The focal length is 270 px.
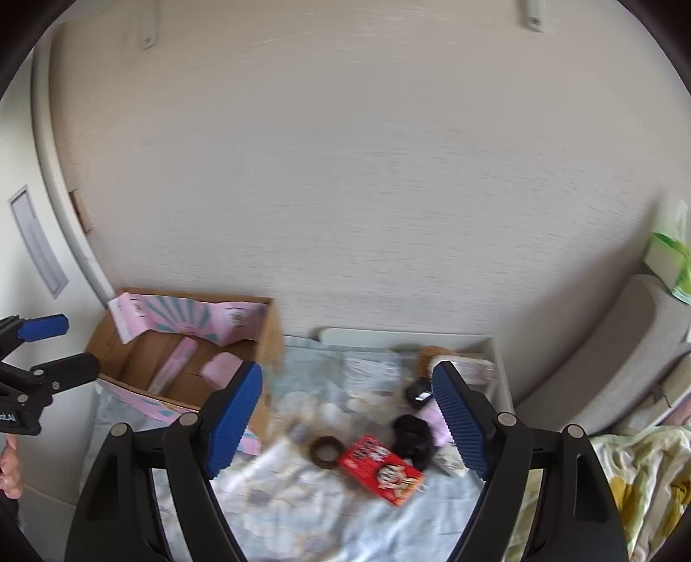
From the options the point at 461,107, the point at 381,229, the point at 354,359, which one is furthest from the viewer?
the point at 354,359

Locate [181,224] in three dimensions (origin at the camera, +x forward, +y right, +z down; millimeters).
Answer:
(273, -203, -83)

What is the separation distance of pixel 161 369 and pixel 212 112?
357 mm

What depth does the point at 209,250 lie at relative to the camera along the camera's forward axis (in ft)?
0.969

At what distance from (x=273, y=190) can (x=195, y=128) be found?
4.42 inches

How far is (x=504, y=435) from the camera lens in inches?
2.38

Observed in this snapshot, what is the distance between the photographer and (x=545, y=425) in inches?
13.82

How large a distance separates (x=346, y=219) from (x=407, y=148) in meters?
0.091

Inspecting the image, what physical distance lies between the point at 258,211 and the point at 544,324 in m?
0.411

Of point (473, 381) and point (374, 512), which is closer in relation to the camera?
point (374, 512)

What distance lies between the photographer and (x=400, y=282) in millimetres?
292

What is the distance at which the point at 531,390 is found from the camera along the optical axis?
0.431 meters

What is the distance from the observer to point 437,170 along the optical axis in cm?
20.8

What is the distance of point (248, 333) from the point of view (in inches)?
13.78

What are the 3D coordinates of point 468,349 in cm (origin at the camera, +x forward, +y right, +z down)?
(35.3, 17.7, 8.3)

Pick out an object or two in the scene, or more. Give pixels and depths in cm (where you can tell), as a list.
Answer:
- shallow white tray (496, 376): 31.1 cm
- small brown ring (324, 450)

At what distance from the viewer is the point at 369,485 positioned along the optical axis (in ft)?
0.745

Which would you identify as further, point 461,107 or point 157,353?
point 157,353
